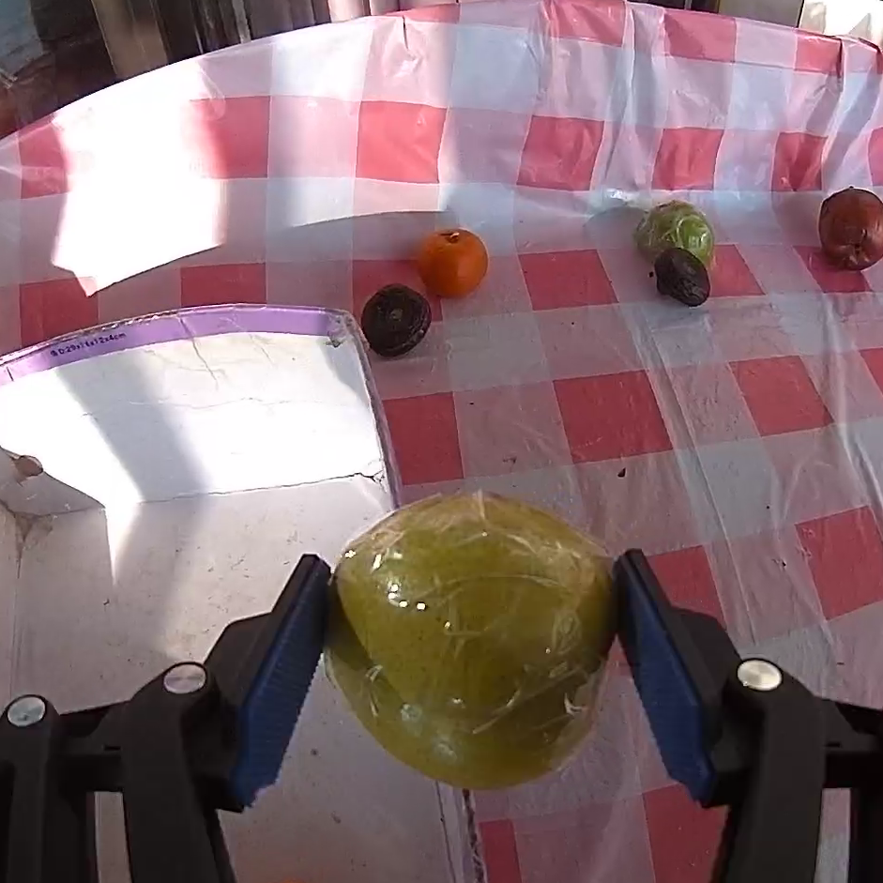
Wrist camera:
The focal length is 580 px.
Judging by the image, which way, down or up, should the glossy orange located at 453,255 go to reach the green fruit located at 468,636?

down

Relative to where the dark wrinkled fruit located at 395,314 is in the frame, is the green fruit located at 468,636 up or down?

down

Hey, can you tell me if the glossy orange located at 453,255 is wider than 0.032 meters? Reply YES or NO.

YES.

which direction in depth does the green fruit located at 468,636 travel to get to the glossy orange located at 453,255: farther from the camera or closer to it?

farther

